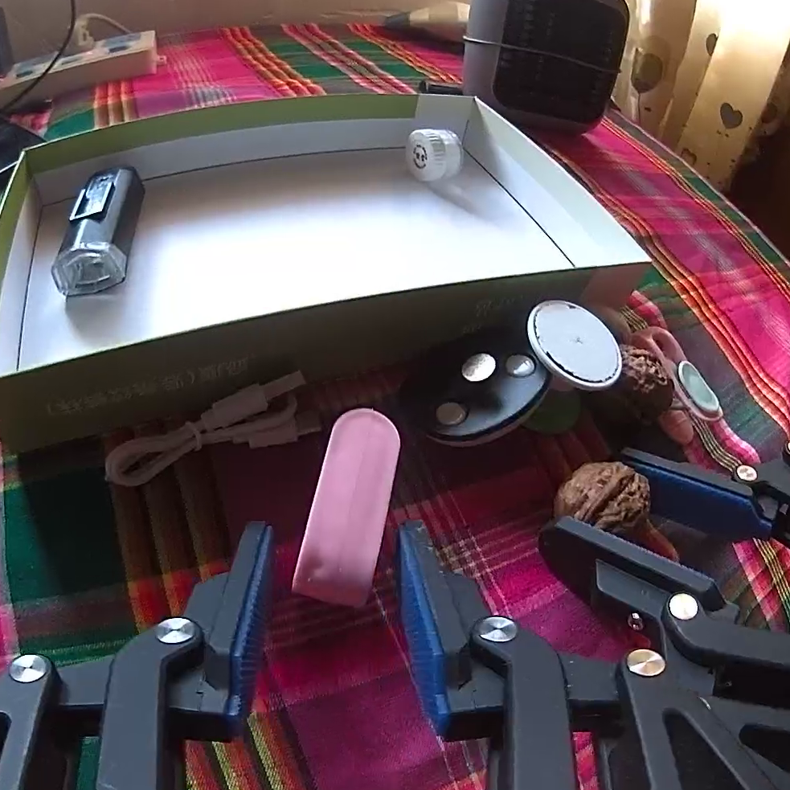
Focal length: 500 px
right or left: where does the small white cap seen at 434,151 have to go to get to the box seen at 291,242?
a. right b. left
b
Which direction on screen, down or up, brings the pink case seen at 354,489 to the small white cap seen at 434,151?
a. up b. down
a
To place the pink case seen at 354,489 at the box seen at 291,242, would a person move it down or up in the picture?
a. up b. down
a
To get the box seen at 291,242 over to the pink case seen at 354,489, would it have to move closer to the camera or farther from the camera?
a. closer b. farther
a
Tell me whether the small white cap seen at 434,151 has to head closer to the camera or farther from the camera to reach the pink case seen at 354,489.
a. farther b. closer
b
